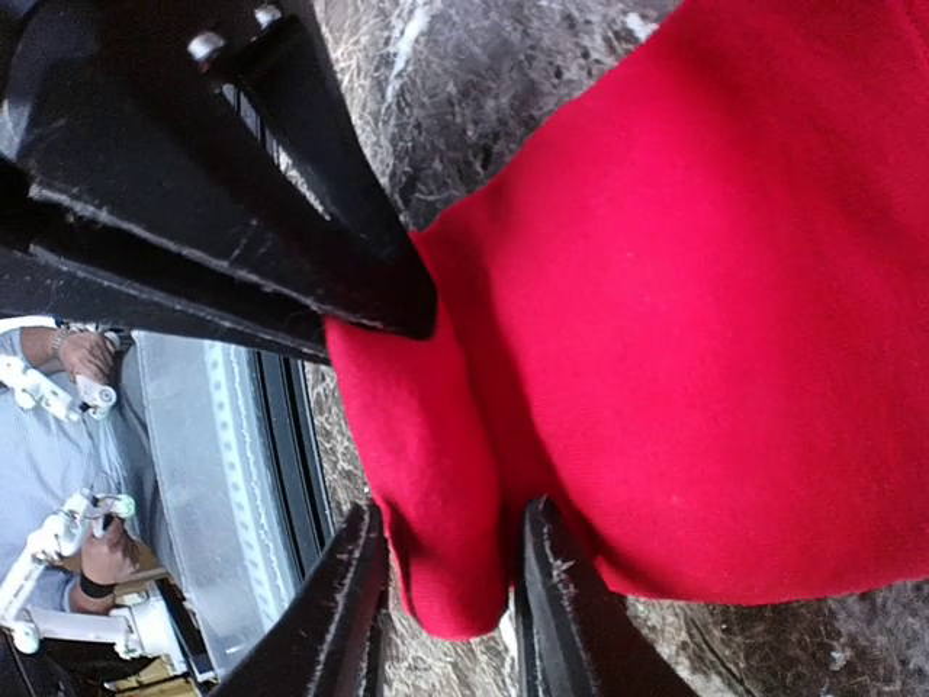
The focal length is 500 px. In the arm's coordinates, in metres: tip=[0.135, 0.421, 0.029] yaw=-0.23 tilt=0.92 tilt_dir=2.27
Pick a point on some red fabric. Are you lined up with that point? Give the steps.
Red fabric: pixel (678, 347)
Going straight down, the gripper lands at: (456, 526)
Error right in the image ≈ 0.031 m
Error up in the image ≈ 0.032 m
Image right, in the arm's axes = (cos(yaw), sin(yaw)) = (cos(-0.23), sin(-0.23)) = (0.974, -0.228)
Image up, in the arm's axes = (-sin(yaw), cos(yaw)) = (0.228, 0.974)
Move = error right * image right + error up * image up = 0.031 * (0.974, -0.228) + 0.032 * (0.228, 0.974) = (0.037, 0.024) m
New position = tip + move = (0.135, 0.421) + (0.037, 0.024) = (0.172, 0.445) m
Length of the move = sqrt(0.037^2 + 0.024^2) = 0.044 m
Lined up (within 0.02 m)? 0.044 >= 0.02, so no
